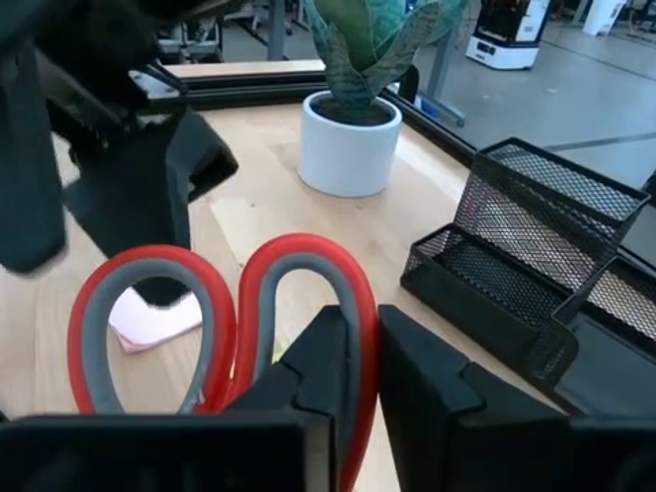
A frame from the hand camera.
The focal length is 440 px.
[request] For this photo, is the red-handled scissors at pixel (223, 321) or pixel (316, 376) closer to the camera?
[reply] pixel (316, 376)
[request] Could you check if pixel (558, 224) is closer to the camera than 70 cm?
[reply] yes
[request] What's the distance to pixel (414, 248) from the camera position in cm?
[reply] ~32.4 cm
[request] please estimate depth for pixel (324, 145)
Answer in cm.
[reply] ~40.9 cm
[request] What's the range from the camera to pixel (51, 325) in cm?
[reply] ~27.4 cm
